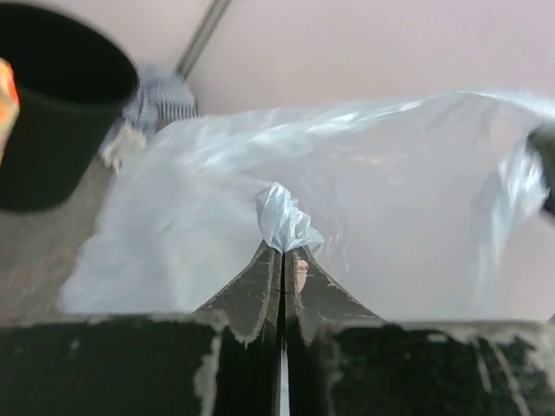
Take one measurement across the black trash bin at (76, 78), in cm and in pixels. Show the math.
Actual span ≈ 28.7 cm
Edge pixels: (37, 7), (75, 187)
Span in the image = sqrt((75 - 37)^2 + (187 - 7)^2) = 184 px
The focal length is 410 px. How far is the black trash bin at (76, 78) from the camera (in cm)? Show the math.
Depth = focal length * actual span / span in the image = 410 * 28.7 / 184 = 64.0 cm
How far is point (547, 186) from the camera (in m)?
0.33
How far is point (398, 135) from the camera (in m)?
0.22
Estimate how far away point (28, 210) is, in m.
0.68
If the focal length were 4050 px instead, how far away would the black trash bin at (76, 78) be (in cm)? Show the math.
Depth = focal length * actual span / span in the image = 4050 * 28.7 / 184 = 631.7 cm
